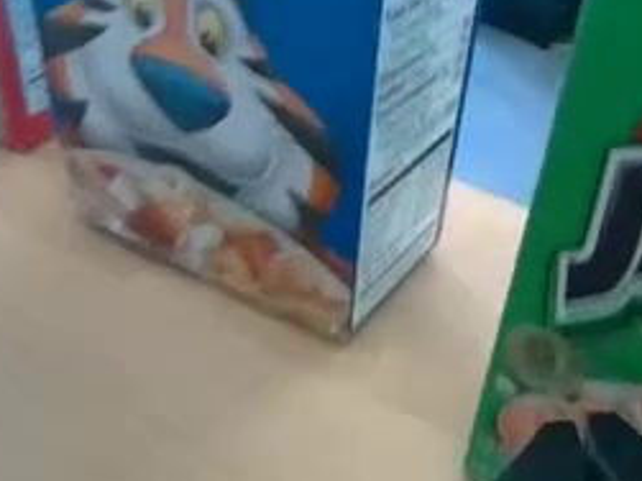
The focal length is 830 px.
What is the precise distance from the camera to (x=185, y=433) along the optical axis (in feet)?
0.501

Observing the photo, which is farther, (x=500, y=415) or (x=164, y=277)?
(x=164, y=277)

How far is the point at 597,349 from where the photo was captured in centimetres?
11.6

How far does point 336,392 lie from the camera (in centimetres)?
16.1

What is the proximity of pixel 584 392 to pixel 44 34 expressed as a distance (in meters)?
0.119

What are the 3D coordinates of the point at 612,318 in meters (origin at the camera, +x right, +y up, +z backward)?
(0.041, -0.011, -0.111)

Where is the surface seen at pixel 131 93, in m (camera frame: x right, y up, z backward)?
(-0.033, 0.027, -0.166)

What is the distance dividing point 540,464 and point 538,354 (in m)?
0.044

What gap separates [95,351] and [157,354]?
11 millimetres

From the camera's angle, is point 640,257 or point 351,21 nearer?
point 640,257

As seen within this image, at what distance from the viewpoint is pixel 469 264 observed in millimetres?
194

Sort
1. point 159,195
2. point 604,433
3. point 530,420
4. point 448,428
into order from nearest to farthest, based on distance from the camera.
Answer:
point 604,433 → point 530,420 → point 448,428 → point 159,195

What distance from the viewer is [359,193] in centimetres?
15.0

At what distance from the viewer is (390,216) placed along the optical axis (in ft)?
0.539

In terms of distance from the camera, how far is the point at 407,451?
150 mm

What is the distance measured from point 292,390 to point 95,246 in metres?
0.059

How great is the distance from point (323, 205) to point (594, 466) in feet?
0.275

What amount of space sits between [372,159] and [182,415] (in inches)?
2.25

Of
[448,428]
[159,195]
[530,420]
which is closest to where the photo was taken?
[530,420]

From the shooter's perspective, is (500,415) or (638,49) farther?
(500,415)

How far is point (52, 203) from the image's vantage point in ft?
0.671

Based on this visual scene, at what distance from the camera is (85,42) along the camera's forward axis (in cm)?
16.6

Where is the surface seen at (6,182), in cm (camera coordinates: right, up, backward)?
(-6.9, 1.2, -21.0)
